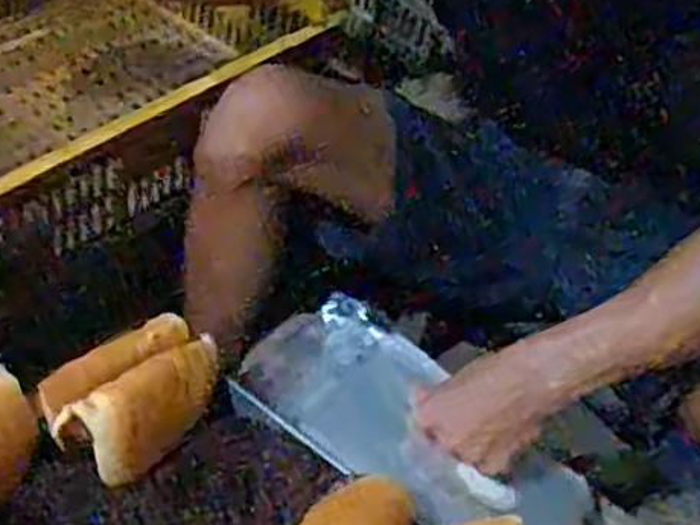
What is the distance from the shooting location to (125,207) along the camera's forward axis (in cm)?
91.8

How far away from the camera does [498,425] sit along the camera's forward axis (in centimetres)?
76.4

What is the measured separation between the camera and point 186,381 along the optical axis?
765 millimetres

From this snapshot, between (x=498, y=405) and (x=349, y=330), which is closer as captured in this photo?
(x=498, y=405)

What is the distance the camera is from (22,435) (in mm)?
679

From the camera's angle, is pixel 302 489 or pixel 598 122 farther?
pixel 598 122

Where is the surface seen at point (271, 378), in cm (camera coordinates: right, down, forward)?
(-7.6, 10.9, 89.8)

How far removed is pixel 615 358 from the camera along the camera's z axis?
2.407ft

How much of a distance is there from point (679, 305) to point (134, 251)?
1.675ft

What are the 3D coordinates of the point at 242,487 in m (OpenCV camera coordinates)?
(-0.087, 0.177, 0.755)

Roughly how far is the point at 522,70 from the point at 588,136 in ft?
0.300

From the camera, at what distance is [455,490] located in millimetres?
804

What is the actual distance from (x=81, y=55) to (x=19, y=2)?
112 millimetres

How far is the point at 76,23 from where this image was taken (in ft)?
3.696

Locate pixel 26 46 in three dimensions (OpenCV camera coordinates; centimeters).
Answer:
(-40.7, -27.2, 112.2)

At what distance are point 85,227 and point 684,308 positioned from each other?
0.523 metres

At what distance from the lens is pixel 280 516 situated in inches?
29.80

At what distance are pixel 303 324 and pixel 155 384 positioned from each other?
0.691ft

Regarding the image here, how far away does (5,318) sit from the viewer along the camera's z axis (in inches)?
32.53

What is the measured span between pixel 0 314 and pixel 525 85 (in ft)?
1.818

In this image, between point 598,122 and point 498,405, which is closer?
point 498,405
